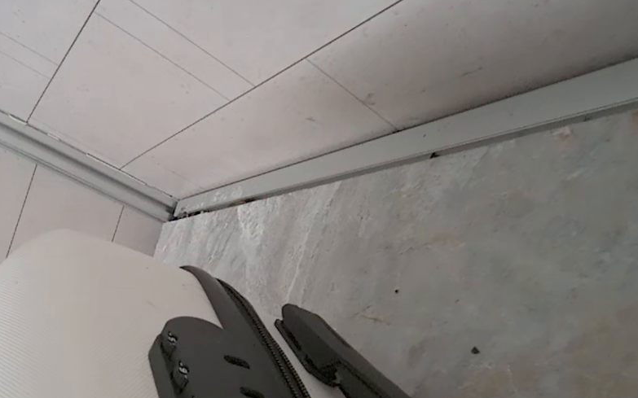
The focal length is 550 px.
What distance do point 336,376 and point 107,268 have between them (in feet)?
0.35

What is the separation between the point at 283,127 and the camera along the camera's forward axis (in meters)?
0.47

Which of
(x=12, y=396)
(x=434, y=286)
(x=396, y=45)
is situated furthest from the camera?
(x=396, y=45)

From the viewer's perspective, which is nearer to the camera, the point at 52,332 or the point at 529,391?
the point at 52,332

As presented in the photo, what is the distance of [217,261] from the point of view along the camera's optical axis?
54.6cm

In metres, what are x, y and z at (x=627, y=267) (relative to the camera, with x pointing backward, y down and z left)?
(-0.257, 0.030, -0.121)

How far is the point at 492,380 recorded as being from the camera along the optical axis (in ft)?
0.90

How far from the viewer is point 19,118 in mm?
639

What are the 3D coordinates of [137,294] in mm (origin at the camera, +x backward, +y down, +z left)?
(-202, 33, 70)

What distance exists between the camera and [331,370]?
0.777 feet

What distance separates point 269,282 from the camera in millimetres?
456

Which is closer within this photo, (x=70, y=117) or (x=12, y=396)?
(x=12, y=396)

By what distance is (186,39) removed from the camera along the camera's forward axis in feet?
1.35

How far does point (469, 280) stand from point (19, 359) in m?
0.23

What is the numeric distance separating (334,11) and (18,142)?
0.48 meters

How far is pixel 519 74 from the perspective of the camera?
352 mm

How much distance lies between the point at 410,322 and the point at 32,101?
1.571ft

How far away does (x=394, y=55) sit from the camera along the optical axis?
36.6 centimetres

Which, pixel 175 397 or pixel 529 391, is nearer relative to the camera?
pixel 175 397

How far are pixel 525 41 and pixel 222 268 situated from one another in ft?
1.00

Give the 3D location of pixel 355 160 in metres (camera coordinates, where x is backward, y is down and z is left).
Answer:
(-0.440, -0.022, -0.022)

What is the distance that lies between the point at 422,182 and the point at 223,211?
269mm

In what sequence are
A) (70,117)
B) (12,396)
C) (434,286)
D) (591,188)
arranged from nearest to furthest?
(12,396) → (591,188) → (434,286) → (70,117)
